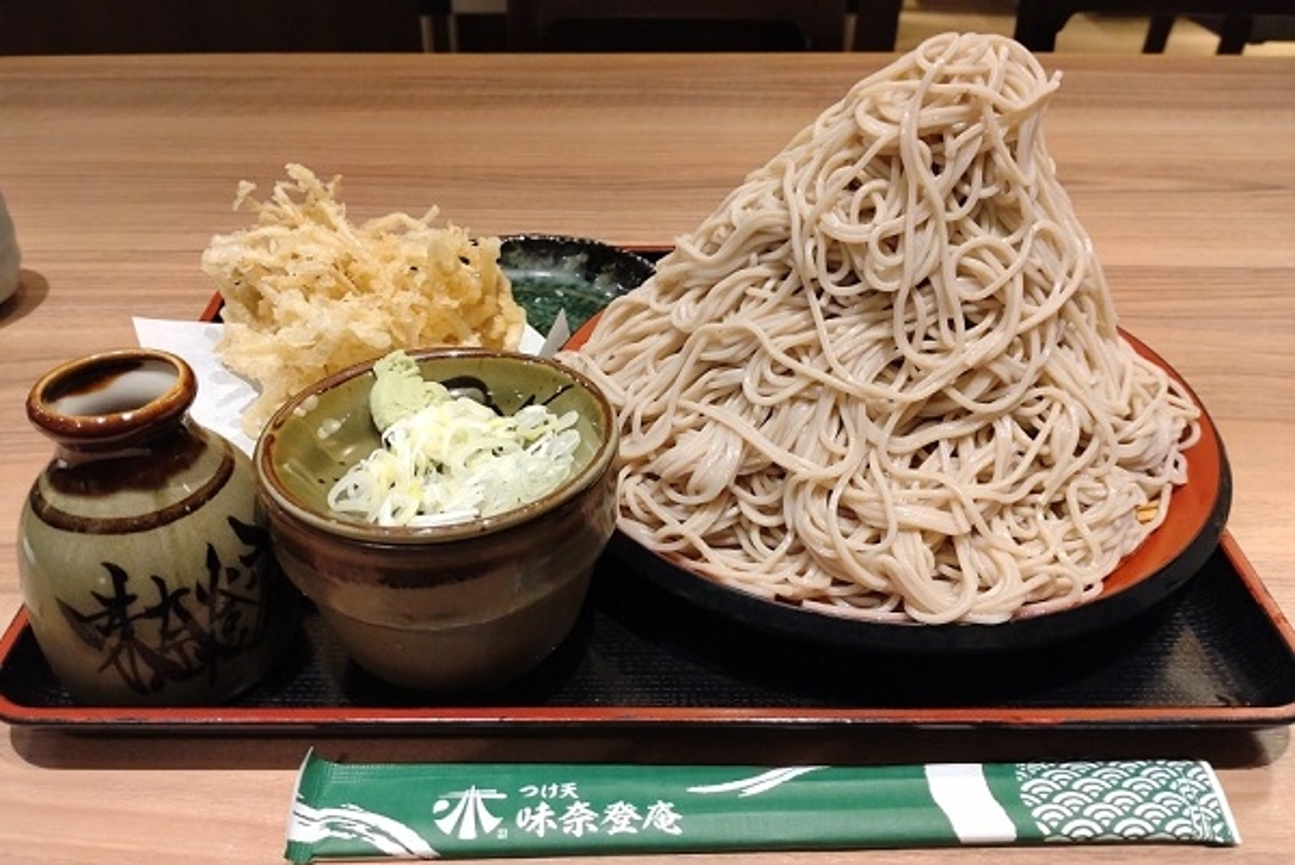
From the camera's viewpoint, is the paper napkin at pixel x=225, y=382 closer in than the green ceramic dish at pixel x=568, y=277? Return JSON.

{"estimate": true}

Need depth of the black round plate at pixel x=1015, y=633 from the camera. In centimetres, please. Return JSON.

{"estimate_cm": 43.4}

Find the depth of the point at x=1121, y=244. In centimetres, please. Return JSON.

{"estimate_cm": 71.2}

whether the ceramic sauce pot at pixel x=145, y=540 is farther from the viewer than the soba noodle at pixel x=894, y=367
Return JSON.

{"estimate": false}

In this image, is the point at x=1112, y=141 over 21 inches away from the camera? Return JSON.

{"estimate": true}

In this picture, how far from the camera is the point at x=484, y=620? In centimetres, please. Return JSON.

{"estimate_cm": 42.6}

